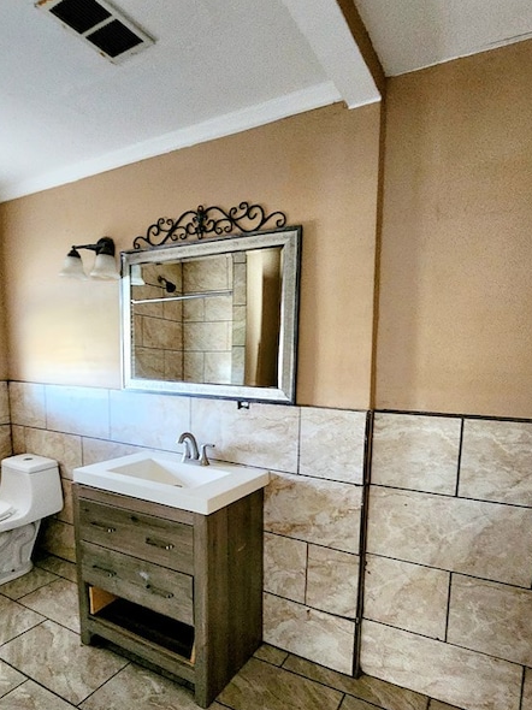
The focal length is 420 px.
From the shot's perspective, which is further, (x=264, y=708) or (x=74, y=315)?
(x=74, y=315)

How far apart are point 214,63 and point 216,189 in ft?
1.51

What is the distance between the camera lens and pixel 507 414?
1485 millimetres

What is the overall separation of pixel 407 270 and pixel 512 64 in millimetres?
666

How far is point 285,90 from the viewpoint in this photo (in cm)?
181

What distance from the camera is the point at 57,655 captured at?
5.41 ft

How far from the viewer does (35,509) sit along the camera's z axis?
7.56ft

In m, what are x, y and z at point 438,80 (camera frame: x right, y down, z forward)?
(0.58, -0.92, 1.64)

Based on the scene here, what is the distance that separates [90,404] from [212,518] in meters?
1.28

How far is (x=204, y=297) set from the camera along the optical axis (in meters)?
2.01

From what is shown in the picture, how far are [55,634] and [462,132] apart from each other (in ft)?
8.82

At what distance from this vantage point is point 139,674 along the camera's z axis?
1561 mm

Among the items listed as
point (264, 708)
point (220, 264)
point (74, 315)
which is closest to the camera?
point (264, 708)

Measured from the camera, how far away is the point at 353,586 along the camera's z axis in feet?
5.30

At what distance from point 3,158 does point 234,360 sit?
1723 millimetres

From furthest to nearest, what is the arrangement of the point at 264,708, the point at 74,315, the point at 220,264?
the point at 74,315 > the point at 220,264 > the point at 264,708

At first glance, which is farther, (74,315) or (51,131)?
(74,315)

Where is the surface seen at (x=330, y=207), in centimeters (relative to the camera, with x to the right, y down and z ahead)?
(24, -55, 174)

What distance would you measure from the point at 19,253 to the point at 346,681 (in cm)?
299

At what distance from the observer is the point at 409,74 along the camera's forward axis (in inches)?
66.3

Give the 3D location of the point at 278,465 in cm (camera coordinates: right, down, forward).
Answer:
(5, 49, 178)

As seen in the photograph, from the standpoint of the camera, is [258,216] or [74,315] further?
[74,315]

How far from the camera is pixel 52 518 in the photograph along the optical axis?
2.55 meters
